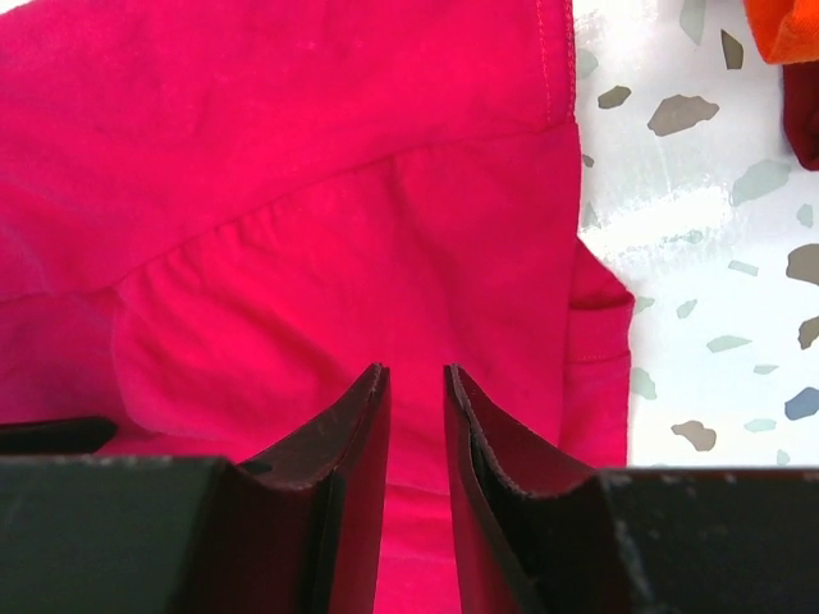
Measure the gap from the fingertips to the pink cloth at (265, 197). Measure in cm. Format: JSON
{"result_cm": 9.3}
